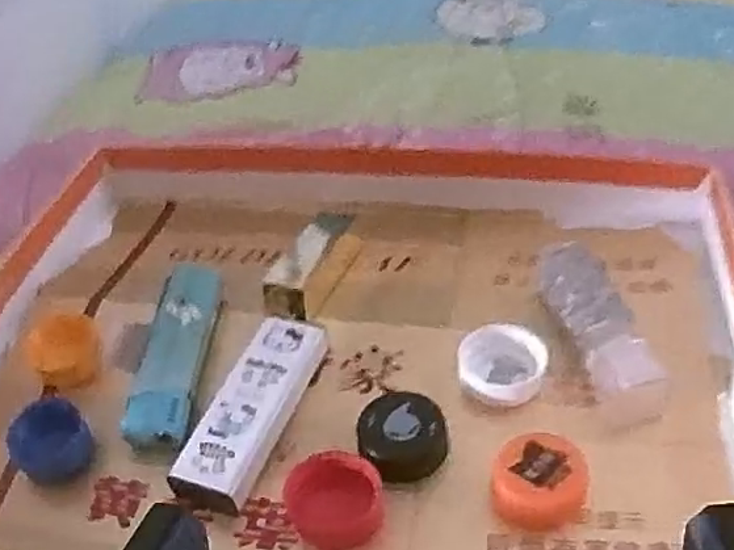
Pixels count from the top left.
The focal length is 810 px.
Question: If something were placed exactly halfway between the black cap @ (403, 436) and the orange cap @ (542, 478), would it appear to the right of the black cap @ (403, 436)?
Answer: Yes

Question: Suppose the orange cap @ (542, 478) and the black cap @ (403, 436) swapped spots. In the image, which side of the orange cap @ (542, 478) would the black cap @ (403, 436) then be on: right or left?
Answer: Right

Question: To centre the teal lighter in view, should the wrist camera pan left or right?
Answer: Left

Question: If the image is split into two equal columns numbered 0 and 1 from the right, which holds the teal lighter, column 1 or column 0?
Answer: Column 1

